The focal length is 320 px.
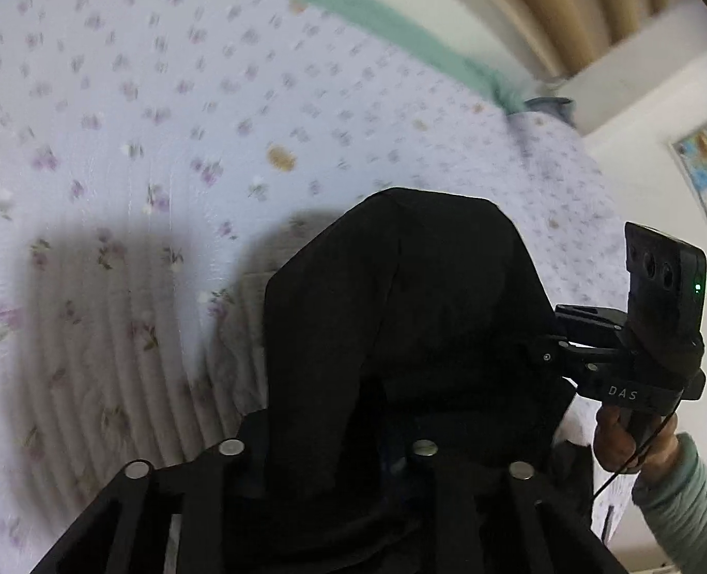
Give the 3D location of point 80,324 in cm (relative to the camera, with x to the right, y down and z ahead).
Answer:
(-11.7, 1.4, 10.0)

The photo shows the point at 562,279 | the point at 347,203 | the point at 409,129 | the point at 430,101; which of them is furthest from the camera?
the point at 562,279

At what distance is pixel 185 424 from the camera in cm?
11.8

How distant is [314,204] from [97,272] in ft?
0.431

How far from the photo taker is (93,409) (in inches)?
3.70

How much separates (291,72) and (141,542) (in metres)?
0.294

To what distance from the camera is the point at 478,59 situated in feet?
1.599

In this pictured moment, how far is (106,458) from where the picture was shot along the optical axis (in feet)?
0.296

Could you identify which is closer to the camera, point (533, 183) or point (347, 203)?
point (347, 203)

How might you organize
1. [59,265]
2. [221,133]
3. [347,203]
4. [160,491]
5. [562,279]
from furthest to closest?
[562,279]
[347,203]
[221,133]
[59,265]
[160,491]

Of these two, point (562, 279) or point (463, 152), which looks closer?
point (463, 152)

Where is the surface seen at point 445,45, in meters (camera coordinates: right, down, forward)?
(0.175, -0.442, 0.442)

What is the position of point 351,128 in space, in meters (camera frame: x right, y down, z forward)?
(0.000, -0.131, 0.241)

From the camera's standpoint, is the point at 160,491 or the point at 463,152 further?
the point at 463,152

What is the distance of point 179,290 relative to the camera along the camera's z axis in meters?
0.131

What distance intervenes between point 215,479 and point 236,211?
13.5 centimetres

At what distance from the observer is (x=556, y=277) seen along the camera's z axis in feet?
1.546

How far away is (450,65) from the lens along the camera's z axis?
1.444 feet

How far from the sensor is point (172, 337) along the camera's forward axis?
0.410ft

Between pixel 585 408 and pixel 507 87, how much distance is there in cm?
64.5

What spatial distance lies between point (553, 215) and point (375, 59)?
1.432 ft

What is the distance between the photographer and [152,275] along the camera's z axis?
12.5cm
